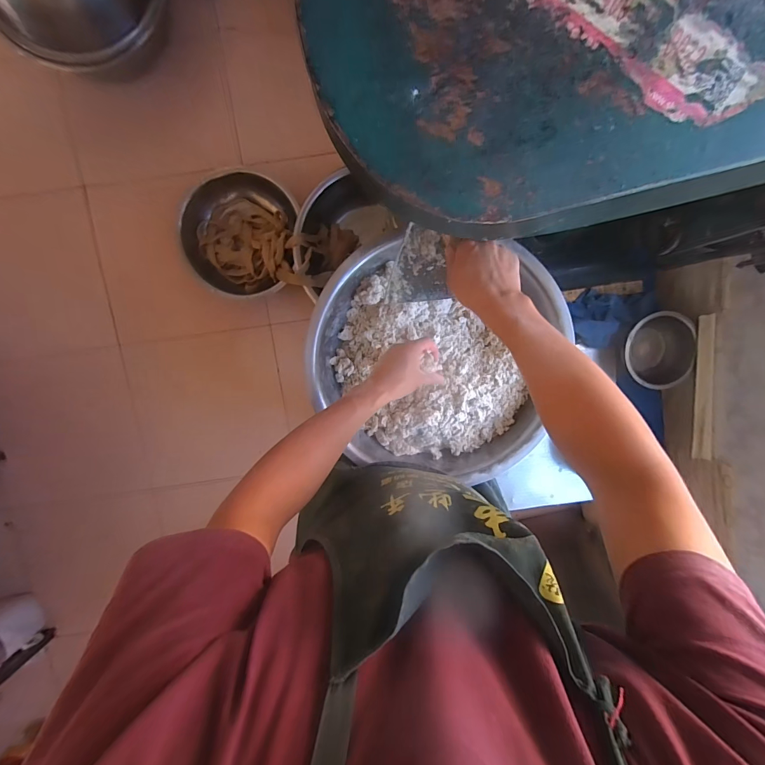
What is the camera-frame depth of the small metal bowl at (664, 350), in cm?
90.8
